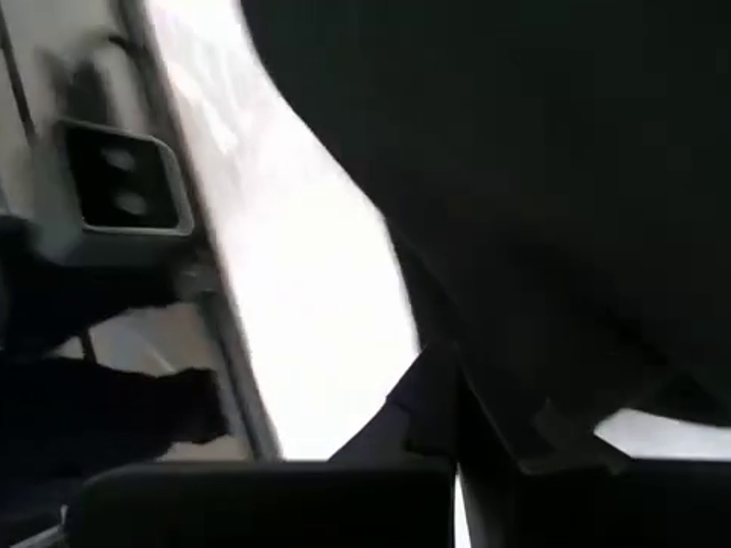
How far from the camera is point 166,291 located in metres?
0.23

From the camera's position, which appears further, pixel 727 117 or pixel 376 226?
pixel 376 226

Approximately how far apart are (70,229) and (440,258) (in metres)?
0.13

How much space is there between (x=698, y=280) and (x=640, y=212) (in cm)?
2.3

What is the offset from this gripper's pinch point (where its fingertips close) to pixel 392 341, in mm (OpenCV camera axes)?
(-9, 5, 65)

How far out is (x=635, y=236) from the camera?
0.13 m

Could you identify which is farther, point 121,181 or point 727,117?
point 121,181

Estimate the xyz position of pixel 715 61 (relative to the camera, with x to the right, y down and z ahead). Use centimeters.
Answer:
(8.9, -5.4, 11.8)

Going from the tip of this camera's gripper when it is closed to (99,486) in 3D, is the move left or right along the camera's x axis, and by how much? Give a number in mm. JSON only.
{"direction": "left", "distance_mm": 37}

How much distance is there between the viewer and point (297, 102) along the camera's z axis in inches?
7.63

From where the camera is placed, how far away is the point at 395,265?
17.2 centimetres

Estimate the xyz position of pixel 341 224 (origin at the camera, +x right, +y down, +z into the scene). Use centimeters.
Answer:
(-0.8, -1.8, 18.4)

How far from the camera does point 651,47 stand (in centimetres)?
12.6

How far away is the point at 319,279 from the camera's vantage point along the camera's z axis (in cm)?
19.0

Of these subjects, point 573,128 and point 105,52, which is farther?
point 105,52

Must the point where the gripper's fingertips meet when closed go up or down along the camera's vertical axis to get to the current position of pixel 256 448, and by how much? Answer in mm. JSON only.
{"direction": "down", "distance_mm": 54}

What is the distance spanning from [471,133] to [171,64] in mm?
156

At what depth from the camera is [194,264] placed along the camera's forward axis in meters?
0.22

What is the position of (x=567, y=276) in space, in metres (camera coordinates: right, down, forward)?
(0.060, 0.001, 0.142)

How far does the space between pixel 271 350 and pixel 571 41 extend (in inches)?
6.03

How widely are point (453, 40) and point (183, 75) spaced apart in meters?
0.13

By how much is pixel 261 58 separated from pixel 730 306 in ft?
0.61

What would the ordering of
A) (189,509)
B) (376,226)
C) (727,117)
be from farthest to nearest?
(376,226)
(727,117)
(189,509)

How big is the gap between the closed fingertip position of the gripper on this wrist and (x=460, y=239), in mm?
61

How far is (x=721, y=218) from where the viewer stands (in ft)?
0.39

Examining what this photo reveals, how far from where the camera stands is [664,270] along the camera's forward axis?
12.7 centimetres

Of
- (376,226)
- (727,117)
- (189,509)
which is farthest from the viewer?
(376,226)
